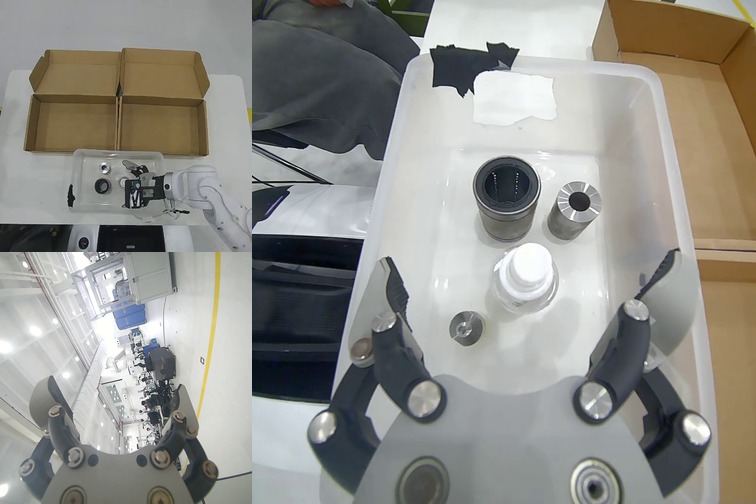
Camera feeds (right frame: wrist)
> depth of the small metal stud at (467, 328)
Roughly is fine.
16 cm.
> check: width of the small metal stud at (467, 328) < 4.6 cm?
yes
